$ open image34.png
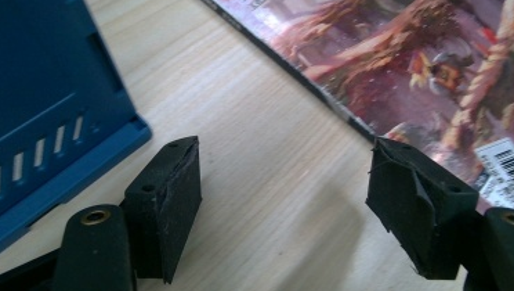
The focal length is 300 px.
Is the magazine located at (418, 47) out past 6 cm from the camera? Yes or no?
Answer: Yes.
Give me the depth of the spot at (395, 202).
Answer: 8.0 cm.
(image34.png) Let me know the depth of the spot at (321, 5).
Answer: 15.0 cm.
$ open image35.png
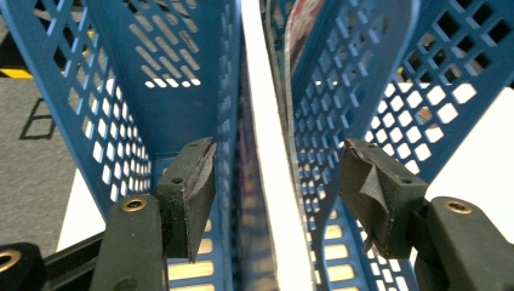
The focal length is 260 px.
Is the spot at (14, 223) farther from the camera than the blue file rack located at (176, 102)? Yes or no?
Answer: Yes.
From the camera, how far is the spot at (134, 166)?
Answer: 25.0 cm.
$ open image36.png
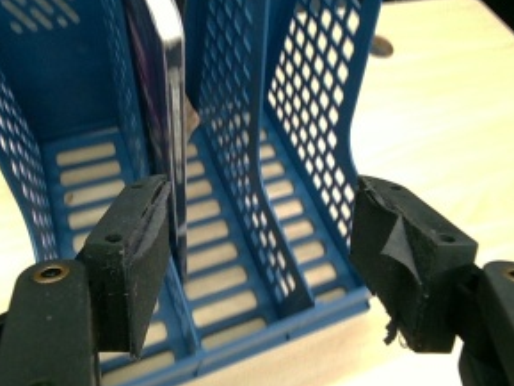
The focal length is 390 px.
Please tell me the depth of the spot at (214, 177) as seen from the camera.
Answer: 39.8 cm.
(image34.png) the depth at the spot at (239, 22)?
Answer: 14.1 cm.
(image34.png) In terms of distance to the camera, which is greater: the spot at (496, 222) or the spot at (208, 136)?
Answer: The spot at (208, 136).
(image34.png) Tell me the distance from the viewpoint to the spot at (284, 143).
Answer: 11.9 cm.
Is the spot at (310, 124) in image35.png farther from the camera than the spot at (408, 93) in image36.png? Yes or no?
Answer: No.
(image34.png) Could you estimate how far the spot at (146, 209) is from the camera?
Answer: 6.5 cm.
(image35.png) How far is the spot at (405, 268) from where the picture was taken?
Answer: 24.3 cm.
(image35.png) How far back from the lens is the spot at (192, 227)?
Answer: 7.4 cm.
